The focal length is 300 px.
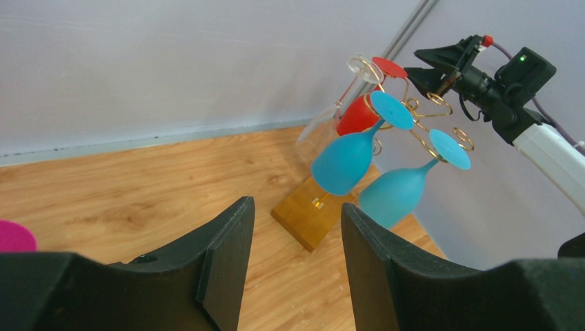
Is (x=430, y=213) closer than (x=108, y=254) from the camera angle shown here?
No

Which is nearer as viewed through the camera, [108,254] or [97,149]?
[108,254]

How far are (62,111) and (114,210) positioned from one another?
0.19m

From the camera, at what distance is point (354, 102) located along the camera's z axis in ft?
2.02

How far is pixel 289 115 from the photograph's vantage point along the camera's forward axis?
2.880ft

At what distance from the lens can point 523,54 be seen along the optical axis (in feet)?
1.71

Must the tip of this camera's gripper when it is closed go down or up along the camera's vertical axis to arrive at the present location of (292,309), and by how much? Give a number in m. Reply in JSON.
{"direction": "down", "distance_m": 0.237}

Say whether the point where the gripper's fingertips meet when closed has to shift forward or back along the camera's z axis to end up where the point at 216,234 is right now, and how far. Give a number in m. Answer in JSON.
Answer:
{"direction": "back", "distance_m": 0.054}

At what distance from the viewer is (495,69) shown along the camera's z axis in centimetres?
69.3

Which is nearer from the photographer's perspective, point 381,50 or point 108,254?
point 108,254

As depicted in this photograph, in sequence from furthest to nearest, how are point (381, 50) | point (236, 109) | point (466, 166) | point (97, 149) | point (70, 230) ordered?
point (381, 50) > point (236, 109) > point (97, 149) > point (70, 230) > point (466, 166)

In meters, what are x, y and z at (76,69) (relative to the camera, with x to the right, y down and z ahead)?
(-0.337, -0.152, 0.449)

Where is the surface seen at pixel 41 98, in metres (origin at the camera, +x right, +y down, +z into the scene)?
(-0.396, -0.109, 0.455)

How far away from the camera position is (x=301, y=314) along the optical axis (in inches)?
21.17

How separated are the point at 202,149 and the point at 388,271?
0.65 meters

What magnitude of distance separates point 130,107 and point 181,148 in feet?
0.42

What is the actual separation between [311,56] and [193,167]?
1.246 ft

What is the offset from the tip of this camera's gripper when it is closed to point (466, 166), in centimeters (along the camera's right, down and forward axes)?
(23.8, -2.1, 26.6)

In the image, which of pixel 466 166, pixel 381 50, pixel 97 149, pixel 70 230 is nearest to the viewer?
pixel 466 166

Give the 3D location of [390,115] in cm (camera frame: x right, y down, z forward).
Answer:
(12.7, -7.3, 40.9)

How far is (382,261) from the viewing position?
7.5cm

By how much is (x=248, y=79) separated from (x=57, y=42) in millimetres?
345

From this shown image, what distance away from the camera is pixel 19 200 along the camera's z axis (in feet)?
1.49

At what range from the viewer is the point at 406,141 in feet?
2.94

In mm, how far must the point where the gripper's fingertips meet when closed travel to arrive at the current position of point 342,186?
346

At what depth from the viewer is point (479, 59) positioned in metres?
0.71

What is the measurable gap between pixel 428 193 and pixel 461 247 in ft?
0.58
